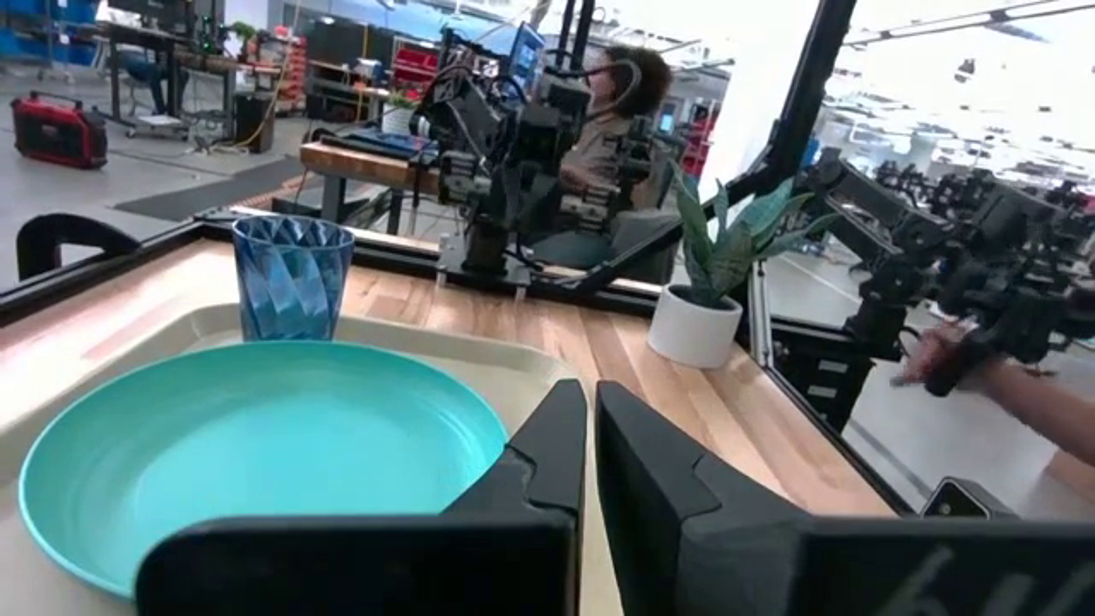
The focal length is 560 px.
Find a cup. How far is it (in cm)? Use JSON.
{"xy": [295, 248], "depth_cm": 42.0}
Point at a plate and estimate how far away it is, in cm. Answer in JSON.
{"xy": [260, 428], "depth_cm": 37.4}
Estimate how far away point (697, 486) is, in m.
0.066
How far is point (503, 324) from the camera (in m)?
0.655
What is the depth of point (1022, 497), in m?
2.359
